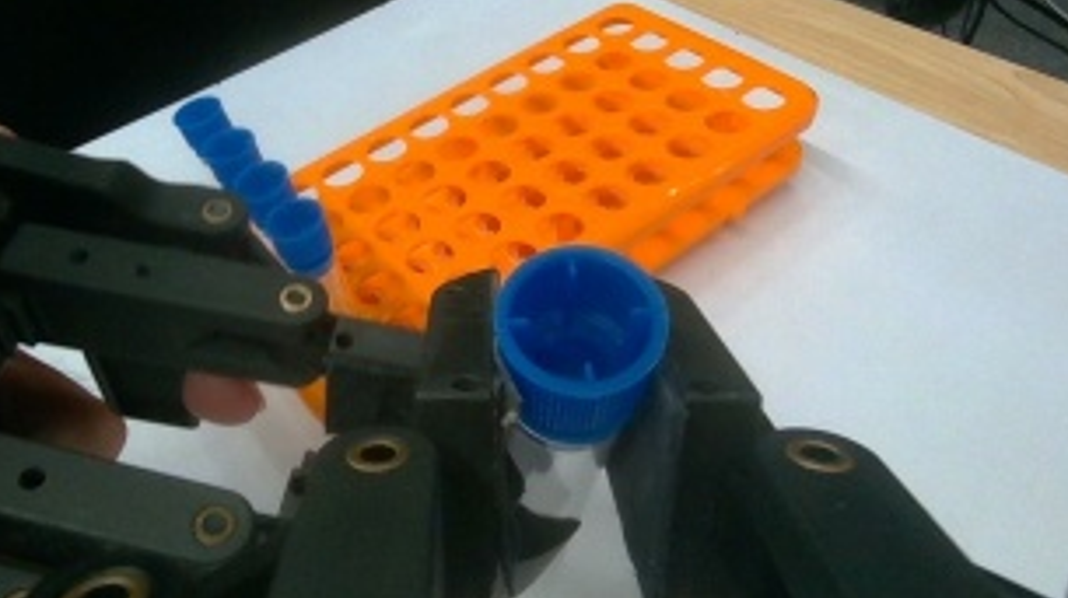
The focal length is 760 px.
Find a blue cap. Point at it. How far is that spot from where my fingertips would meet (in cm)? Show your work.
Where the fingertips would meet: pixel (538, 340), depth ≈ 11.2 cm
Blue cap: pixel (579, 305), depth ≈ 8.9 cm
Forward = object depth - fingertip depth = 8.9 - 11.2 = -2.3 cm
Right of the fingertips ≈ 0.3 cm
Down from the fingertips ≈ -0.5 cm
Distance = sqrt(forward^2 + right^2 + down^2) = sqrt((-2.3)^2 + 0.3^2 + (-0.5)^2) = 2.4 cm
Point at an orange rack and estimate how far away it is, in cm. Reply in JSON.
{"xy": [618, 141], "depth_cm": 31.3}
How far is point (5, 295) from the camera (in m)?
0.119
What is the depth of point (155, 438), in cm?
30.5
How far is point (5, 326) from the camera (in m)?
0.123
